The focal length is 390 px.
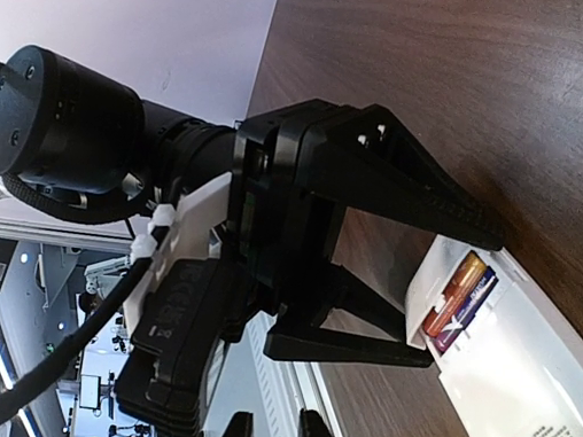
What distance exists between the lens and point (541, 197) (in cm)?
12.7

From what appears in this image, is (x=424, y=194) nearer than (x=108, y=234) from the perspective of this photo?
Yes

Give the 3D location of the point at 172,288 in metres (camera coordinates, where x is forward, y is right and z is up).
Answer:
(0.104, -0.033, -0.020)

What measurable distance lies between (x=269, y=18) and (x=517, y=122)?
54.1 centimetres

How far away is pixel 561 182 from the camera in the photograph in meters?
0.119

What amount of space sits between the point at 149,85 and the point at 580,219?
64.4 cm

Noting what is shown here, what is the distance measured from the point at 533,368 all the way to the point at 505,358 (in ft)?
0.041

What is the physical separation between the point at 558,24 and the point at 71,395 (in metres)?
3.977

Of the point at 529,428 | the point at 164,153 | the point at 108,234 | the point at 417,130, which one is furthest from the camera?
the point at 108,234

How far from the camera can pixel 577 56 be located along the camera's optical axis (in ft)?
0.360

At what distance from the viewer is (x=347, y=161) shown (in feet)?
0.397

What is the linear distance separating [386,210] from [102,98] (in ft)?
0.389

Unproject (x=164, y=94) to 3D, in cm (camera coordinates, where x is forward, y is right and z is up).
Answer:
(62.3, -21.6, 21.4)

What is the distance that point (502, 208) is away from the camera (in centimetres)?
14.6

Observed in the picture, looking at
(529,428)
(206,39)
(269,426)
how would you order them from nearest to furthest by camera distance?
(529,428) → (269,426) → (206,39)

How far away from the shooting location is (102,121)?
0.142m

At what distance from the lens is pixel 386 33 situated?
0.793ft

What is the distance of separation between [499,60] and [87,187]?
19.4cm

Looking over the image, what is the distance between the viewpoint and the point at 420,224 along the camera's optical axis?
127 millimetres

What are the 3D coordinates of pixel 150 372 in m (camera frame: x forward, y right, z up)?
(0.085, -0.034, -0.037)

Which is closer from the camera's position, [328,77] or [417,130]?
[417,130]

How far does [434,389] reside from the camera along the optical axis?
16.7 cm

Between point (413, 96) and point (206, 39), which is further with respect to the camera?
point (206, 39)
